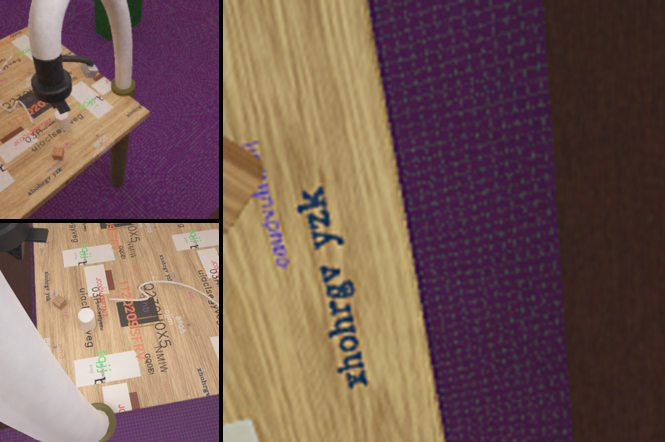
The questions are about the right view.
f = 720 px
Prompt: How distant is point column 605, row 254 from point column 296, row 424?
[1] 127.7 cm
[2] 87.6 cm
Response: [2]

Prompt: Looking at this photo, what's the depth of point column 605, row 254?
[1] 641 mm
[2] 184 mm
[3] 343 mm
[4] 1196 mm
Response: [4]

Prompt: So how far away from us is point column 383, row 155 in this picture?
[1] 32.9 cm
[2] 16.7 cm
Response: [1]

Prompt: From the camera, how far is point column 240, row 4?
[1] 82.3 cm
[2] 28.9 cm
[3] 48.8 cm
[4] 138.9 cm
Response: [2]

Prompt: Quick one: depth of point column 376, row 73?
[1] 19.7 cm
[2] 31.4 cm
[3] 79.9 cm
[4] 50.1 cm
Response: [2]

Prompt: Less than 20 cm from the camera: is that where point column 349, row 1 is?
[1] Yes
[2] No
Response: [2]

